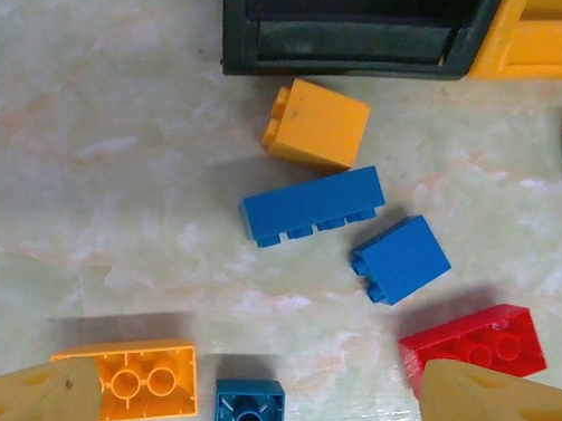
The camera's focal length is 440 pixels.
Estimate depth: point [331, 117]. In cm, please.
20.7 cm
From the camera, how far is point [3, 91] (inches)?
8.3 in
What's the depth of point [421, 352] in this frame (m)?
0.218 m
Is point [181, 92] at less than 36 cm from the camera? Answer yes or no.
Yes
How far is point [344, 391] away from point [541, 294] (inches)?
4.9 in
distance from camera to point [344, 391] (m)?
0.229 m
